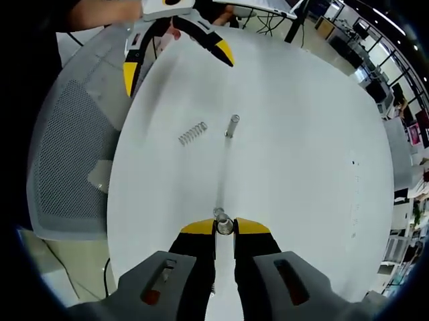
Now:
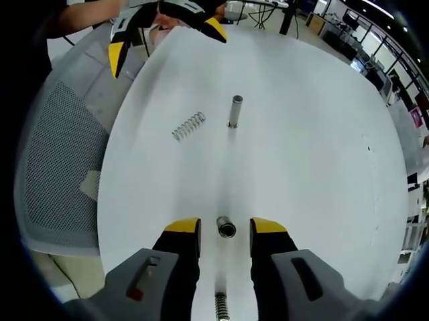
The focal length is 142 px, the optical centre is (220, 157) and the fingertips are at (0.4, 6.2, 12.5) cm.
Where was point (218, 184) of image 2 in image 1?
[214, 187]
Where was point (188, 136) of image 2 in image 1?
[192, 141]
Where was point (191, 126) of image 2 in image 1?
[195, 134]
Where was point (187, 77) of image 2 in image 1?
[193, 85]
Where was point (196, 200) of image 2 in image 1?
[196, 200]
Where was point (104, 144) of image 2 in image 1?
[113, 142]
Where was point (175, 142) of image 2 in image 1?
[180, 146]
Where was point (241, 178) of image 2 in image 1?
[234, 183]
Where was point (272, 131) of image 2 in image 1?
[264, 142]
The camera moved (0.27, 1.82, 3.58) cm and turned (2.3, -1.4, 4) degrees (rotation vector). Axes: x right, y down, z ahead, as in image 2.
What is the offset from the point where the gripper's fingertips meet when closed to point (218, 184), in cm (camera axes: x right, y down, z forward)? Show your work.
In image 1: (214, 187)
Lens distortion: small
Without the rotation = (214, 187) rotated by (-2.3, 1.4, -4) degrees = (220, 193)
Shift in y = 193 - 184 = 9 px, too small to triangulate
Estimated depth ≈ 17.6 cm
Right of the camera = (x - centre x) * depth / focal length = (218 - 220) * 17.6 / 142 = -0.2 cm
Down from the camera = (y - centre y) * depth / focal length = (184 - 157) * 17.6 / 142 = 3.3 cm
Offset = (right, down, depth) - fingertips = (-0.2, 3.3, 17.6) - (0.4, 6.2, 12.5) = (-0.6, -2.9, 5.1) cm
Between the fingers? no
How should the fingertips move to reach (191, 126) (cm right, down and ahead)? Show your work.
In image 1: (195, 134)
Lens distortion: small
Without the rotation = (195, 134) rotated by (-2.3, 1.4, -4) degrees = (197, 142)
Shift in y = 142 - 126 = 16 px
Pixels from centre = 142 - 157 = -15 px
Depth = (focal length * move down - pixels from centre * move ahead) / shift = (142 * 1.82 - (-15) * 3.58) / 16 = (258.44 - (-53.7)) / 16 = 312.14 / 16 = 19.5 cm
Right of the camera ≈ -4.1 cm
Down from the camera ≈ -4.4 cm
Offset = (right, down, depth) - fingertips = (-4.1, -4.4, 19.5) - (0.4, 6.2, 12.5) = (-4.5, -10.6, 7.0) cm
Between the fingers? no
